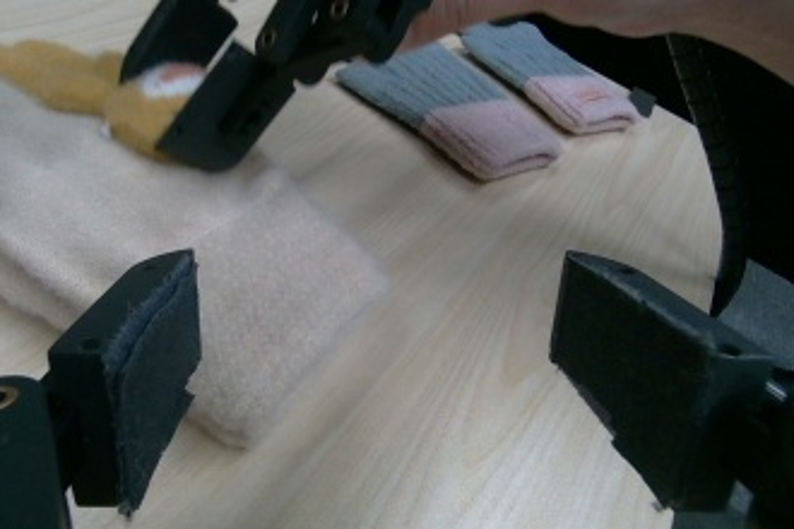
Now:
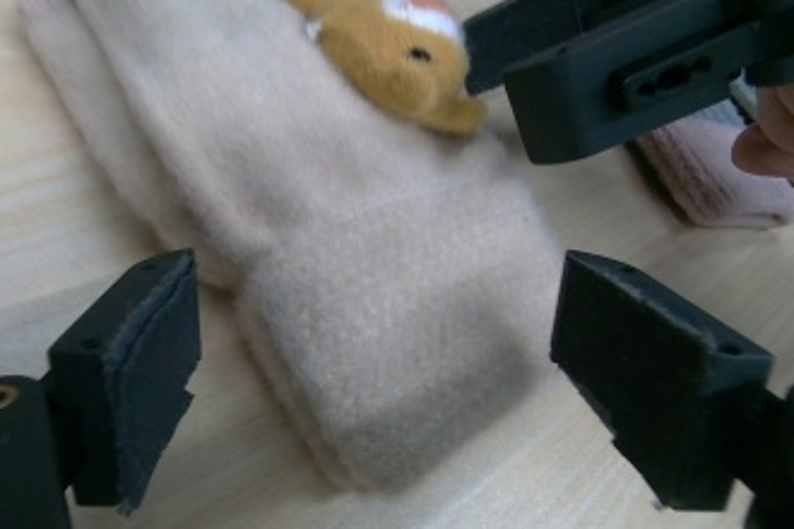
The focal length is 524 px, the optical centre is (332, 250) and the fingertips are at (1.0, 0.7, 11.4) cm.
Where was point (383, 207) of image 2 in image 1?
[193, 245]
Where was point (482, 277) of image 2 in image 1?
[278, 266]
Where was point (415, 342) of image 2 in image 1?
[237, 325]
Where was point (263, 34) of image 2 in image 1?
[71, 153]
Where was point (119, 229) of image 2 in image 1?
[20, 327]
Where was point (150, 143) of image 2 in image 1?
[15, 262]
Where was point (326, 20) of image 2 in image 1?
[109, 119]
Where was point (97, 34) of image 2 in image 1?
out of view
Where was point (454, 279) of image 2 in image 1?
[256, 274]
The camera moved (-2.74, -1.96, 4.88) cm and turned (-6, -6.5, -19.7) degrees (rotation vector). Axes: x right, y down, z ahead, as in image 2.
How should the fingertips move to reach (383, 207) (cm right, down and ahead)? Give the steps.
Match in image 1: (193, 245)
Lens distortion: small
Without the rotation = (193, 245) rotated by (6, 6.5, 19.7) degrees = (272, 155)
Parallax in x = 272 − 383 = -111 px
Pixels from centre = 272 − 332 = -60 px
Depth = (focal length × move right − pixels from centre × move ahead) / parallax = (524 × (-2.74) − (-60) × 4.88) / (-111) = (-1435.76 − (-292.8)) / (-111) = -1142.96 / (-111) = 10.3 cm
Right of the camera = (x − centre x) × depth / focal length = (383 − 332) × 10.3 / 524 = 1.0 cm
Down from the camera = (y − centre y) × depth / focal length = (207 − 250) × 10.3 / 524 = -0.8 cm
Offset = (right, down, depth) − fingertips = (1.0, -0.8, 10.3) − (1.0, 0.7, 11.4) = (0.0, -1.5, -1.1) cm
Would the fingertips close on that exact spot? maybe
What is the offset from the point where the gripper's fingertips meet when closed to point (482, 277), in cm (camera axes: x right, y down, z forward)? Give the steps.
Match in image 1: (278, 266)
Lens distortion: small
Without the rotation = (278, 266) rotated by (6, 6.5, 19.7) degrees = (344, 203)
Parallax in x = 344 − 482 = -138 px
Pixels from centre = 344 − 332 = 12 px
Depth = (focal length × move right − pixels from centre × move ahead) / parallax = (524 × (-2.74) − 12 × 4.88) / (-138) = (-1435.76 − 58.56) / (-138) = -1494.32 / (-138) = 10.8 cm
Right of the camera = (x − centre x) × depth / focal length = (482 − 332) × 10.8 / 524 = 3.1 cm
Down from the camera = (y − centre y) × depth / focal length = (277 − 250) × 10.8 / 524 = 0.6 cm
Offset = (right, down, depth) − fingertips = (3.1, 0.6, 10.8) − (1.0, 0.7, 11.4) = (2.1, -0.1, -0.6) cm
Would the fingertips close on that exact spot? maybe
